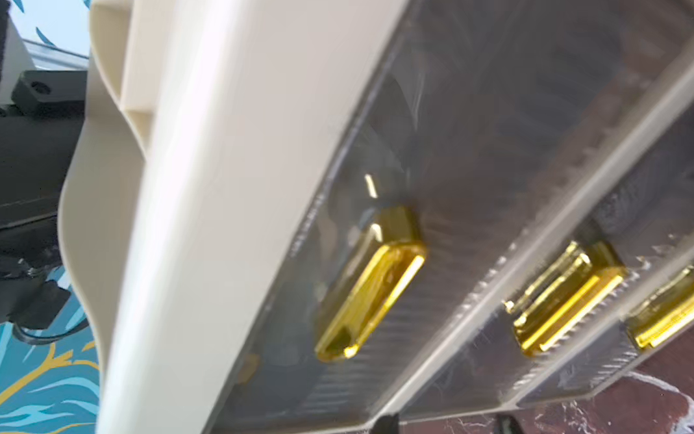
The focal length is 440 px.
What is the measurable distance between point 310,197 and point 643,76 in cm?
7.5

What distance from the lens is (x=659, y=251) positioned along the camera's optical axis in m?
0.137

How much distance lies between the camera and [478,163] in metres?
0.094

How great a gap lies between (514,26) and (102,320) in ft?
0.589

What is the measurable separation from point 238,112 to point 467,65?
4.0cm

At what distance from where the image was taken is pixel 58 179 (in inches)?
8.96

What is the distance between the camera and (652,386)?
8.92 inches

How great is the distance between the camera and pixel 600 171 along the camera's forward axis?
9.9 centimetres

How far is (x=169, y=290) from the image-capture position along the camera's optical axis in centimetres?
10.5

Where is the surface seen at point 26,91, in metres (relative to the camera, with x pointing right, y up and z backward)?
(-0.148, 0.057, -0.244)

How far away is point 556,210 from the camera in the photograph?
10.9cm

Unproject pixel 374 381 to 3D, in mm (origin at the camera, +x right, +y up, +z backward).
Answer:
(12, -55, -165)

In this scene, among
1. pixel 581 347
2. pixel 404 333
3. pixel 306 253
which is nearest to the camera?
pixel 306 253

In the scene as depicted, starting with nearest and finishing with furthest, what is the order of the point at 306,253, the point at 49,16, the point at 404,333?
the point at 306,253, the point at 404,333, the point at 49,16

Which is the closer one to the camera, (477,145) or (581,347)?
(477,145)

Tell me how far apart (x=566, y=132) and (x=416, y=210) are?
0.039 metres

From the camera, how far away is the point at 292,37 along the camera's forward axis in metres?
0.068

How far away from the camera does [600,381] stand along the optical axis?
0.726 feet

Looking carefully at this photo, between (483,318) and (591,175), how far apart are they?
0.200ft

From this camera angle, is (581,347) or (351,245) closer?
(351,245)

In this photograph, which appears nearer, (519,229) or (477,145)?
(477,145)

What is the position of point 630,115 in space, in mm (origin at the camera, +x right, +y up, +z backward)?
(66, 22, -90)

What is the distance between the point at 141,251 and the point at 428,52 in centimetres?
7.0
